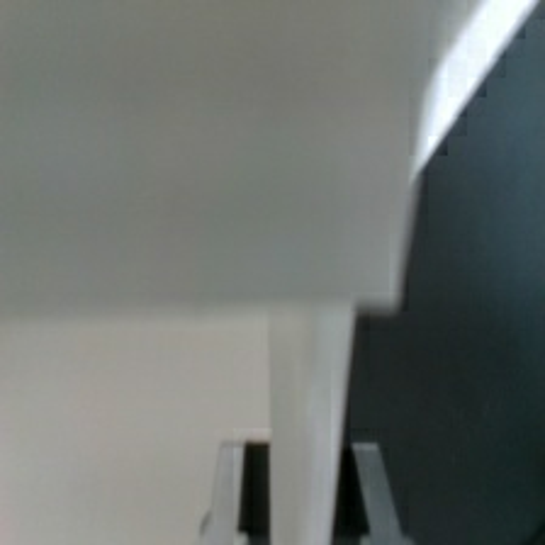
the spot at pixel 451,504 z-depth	33 cm
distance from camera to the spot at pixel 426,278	26 cm
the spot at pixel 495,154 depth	25 cm
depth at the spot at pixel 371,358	27 cm
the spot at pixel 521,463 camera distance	33 cm
